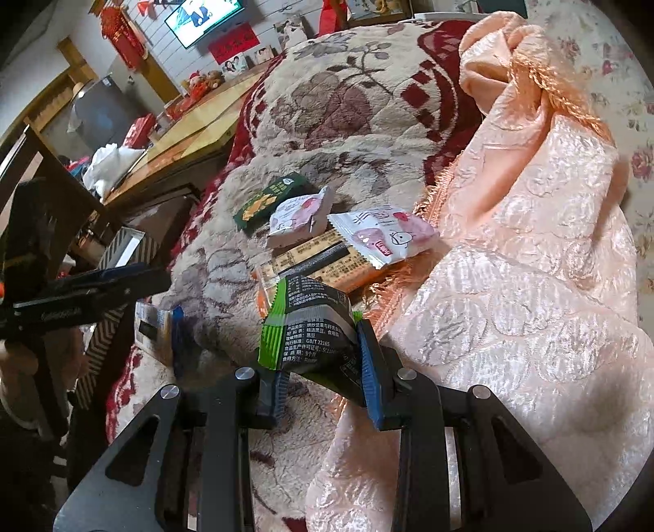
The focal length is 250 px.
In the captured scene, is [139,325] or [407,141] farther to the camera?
[407,141]

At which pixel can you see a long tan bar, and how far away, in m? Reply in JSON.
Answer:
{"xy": [323, 262], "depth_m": 0.200}

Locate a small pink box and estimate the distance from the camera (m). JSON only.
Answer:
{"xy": [299, 215], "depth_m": 0.228}

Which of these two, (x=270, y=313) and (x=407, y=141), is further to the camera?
(x=407, y=141)

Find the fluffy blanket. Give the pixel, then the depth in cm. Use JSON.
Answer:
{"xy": [327, 123], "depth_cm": 33.4}

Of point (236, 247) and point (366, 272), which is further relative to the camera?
point (236, 247)

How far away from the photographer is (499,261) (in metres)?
0.107

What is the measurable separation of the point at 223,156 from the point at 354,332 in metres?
0.596

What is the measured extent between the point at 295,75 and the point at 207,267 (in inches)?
13.76

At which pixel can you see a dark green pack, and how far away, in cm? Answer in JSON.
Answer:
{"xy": [270, 197], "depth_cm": 27.5}

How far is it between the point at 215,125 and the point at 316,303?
2.286ft

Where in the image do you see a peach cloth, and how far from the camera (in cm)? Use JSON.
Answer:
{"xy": [511, 266], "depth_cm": 10.1}

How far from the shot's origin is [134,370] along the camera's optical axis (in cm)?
24.1

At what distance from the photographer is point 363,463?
0.102m

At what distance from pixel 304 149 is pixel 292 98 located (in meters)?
0.098

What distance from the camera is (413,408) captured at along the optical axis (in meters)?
0.061

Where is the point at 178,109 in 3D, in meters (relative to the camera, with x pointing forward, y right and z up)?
(1.268, -1.008, 1.099)

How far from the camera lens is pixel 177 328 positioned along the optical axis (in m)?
0.202

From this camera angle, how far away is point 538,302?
0.083 metres

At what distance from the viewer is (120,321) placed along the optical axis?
28.8 centimetres

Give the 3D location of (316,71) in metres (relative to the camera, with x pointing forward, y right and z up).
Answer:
(0.321, -0.013, 0.322)

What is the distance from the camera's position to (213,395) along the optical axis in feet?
0.216
